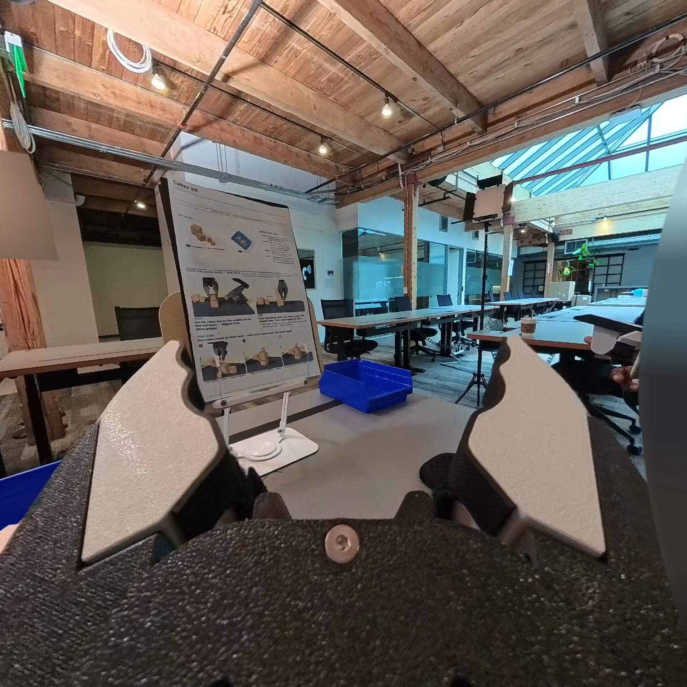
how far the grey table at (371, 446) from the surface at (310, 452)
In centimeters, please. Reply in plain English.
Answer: The distance is about 14.8 cm.
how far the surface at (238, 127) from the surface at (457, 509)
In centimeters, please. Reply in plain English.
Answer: The distance is about 523.9 cm.
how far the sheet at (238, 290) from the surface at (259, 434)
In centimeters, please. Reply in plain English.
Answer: The distance is about 38.0 cm.
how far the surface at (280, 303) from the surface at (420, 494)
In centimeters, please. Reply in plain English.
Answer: The distance is about 65.1 cm.
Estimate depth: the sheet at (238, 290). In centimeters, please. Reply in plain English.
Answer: 61.4 cm from the camera.
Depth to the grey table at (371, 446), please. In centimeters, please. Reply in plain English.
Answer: 69.5 cm.
